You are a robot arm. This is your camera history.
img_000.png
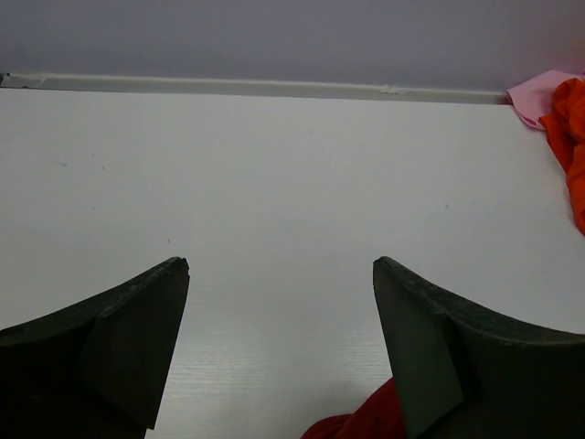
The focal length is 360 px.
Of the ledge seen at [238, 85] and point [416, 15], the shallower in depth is point [416, 15].
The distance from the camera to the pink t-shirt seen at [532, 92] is 22.6 inches.
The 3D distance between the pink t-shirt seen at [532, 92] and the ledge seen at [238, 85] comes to 18.8 inches.
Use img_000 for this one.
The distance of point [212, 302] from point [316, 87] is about 14.8 inches.
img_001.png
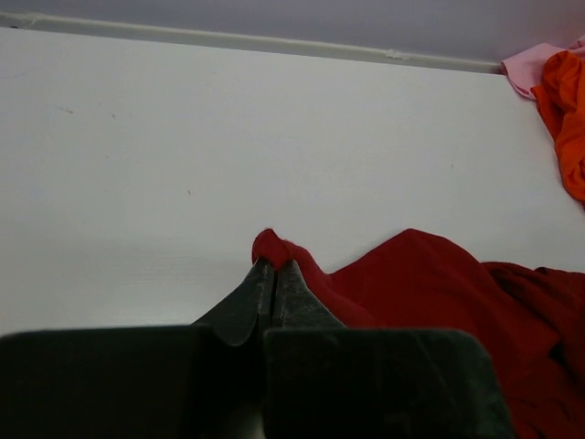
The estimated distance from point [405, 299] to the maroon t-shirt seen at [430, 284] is 1.3 inches.
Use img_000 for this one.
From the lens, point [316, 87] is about 22.6 inches away.
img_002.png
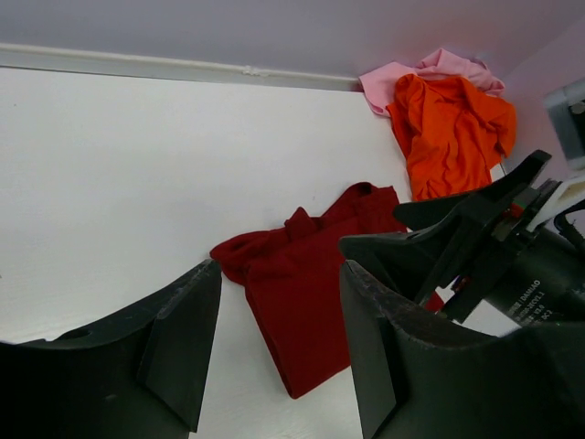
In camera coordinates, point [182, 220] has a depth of 16.8 inches.
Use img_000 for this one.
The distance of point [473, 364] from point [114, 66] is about 24.5 inches.
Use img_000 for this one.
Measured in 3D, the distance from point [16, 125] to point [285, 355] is 18.8 inches.
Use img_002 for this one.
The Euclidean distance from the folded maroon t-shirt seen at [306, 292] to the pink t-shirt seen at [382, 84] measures 16.2 inches.
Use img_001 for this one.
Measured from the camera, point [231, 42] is 21.4 inches away.
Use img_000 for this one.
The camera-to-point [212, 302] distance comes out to 15.8 inches.
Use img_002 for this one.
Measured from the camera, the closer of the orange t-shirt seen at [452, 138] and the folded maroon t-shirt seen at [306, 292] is the folded maroon t-shirt.
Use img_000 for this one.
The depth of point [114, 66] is 21.2 inches.
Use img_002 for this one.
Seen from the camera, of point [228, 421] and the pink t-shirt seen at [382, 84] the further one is the pink t-shirt seen at [382, 84].
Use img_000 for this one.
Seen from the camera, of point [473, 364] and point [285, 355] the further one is point [285, 355].
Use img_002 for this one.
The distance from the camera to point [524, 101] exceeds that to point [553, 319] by 21.2 inches.
